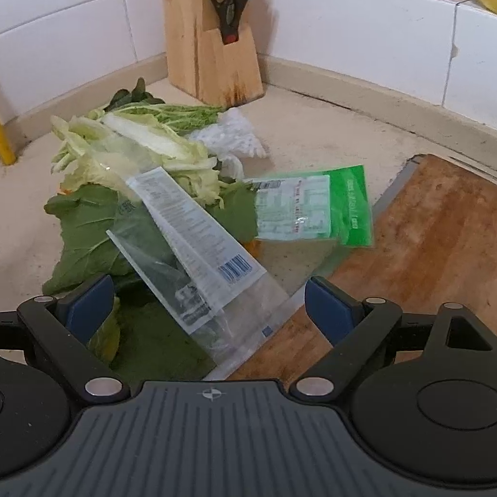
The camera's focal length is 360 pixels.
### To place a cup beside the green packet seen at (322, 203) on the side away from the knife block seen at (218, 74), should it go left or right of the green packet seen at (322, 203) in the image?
right

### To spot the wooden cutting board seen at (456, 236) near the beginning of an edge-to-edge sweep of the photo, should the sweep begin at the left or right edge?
right

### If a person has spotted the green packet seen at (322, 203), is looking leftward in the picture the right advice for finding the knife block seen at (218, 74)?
yes

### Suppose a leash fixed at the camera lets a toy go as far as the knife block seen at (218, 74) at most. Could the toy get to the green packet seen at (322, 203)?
yes

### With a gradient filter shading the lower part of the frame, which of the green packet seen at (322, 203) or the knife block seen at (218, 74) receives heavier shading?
the green packet

